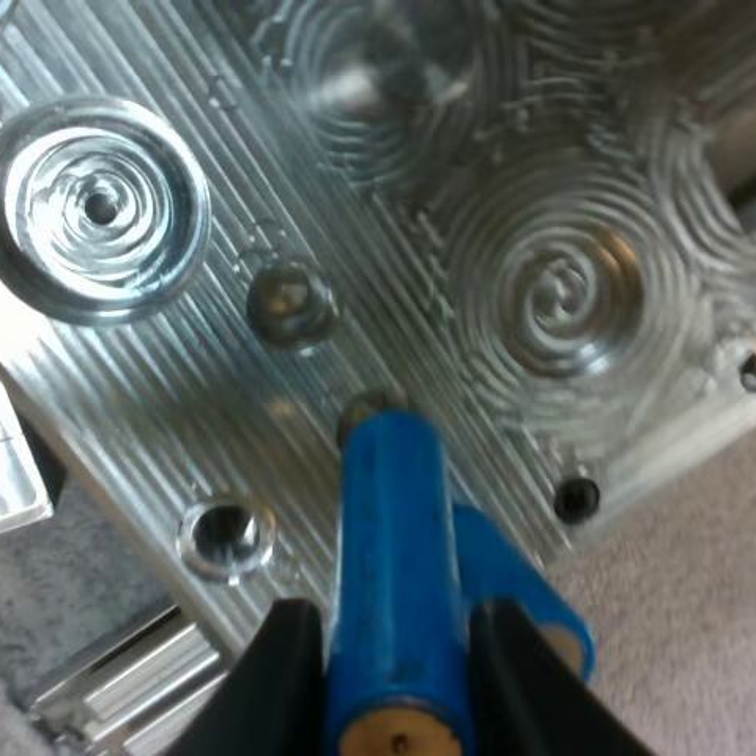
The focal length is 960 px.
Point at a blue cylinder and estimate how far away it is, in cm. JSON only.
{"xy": [400, 630], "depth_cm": 10.0}
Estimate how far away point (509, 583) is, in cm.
16.0
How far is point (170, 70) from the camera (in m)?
0.168
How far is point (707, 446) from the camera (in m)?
0.205
